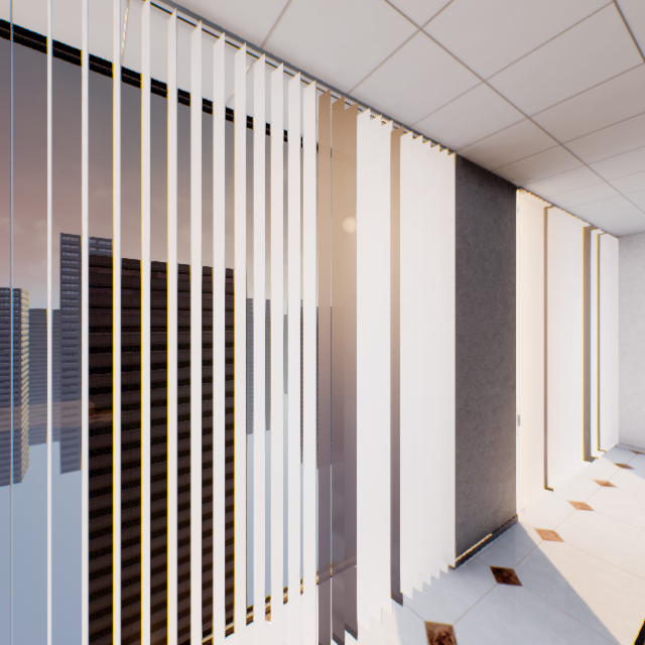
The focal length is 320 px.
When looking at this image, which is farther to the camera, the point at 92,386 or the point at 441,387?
the point at 92,386

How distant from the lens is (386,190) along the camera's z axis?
2678mm

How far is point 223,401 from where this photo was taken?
58.6 meters

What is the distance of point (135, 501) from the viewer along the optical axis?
50562mm

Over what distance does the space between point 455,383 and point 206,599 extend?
75.9 metres

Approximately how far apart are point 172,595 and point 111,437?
95.9ft

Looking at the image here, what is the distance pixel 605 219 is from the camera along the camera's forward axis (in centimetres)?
381

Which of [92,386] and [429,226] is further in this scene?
[92,386]

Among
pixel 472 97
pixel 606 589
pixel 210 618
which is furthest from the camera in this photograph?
pixel 210 618

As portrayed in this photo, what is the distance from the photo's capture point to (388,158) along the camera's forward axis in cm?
240

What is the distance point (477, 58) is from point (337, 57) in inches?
25.6

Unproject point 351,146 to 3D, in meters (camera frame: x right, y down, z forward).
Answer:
(0.20, -1.22, 2.24)

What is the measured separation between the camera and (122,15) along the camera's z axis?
4.21 feet

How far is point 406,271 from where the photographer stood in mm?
2670

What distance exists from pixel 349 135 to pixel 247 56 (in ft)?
2.73

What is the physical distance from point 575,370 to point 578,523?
2866 mm

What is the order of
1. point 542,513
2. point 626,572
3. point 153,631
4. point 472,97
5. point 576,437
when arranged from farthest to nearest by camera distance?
point 153,631
point 576,437
point 542,513
point 626,572
point 472,97

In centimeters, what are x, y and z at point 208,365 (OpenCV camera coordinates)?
(-2022, 757, 5700)

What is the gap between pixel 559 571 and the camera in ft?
7.56

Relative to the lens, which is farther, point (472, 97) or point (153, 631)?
point (153, 631)

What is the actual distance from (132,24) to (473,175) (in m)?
2.26

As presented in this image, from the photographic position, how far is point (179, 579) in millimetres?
54312

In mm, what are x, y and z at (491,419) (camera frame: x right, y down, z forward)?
(1384, 797, 2645)
